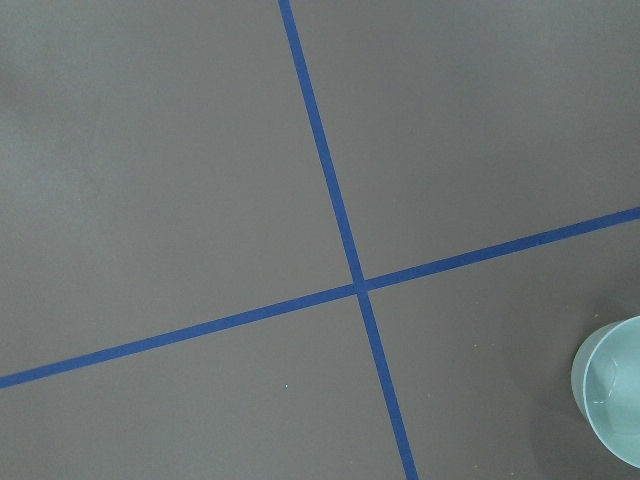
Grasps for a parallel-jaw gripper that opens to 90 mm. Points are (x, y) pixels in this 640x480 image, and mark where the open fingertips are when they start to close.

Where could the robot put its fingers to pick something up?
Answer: [[555, 359], [590, 368]]

